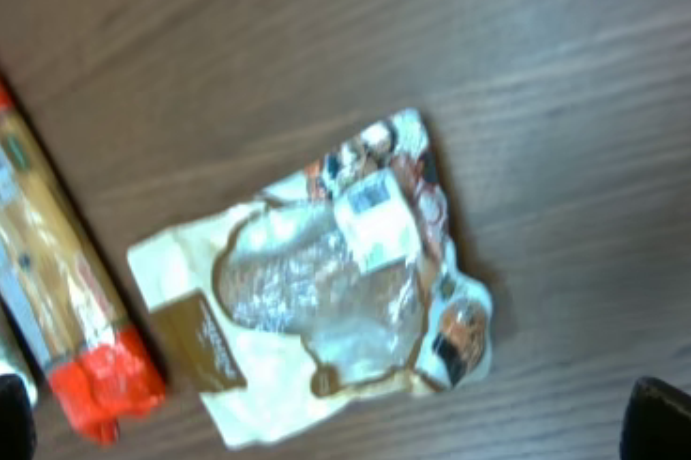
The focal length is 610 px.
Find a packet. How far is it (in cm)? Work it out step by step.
Pixel: (320, 312)
Edge pixels: (273, 185), (355, 399)
Span in pixels = sqrt((355 - 273)^2 + (399 - 185)^2) = 229 px
Physical span: about 13.4 cm
Depth = focal length * physical span / span in pixels = 610 * 13.4 / 229 = 35.7 cm
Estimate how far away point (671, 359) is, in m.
0.316
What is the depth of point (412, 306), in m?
0.330
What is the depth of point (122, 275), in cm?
45.0
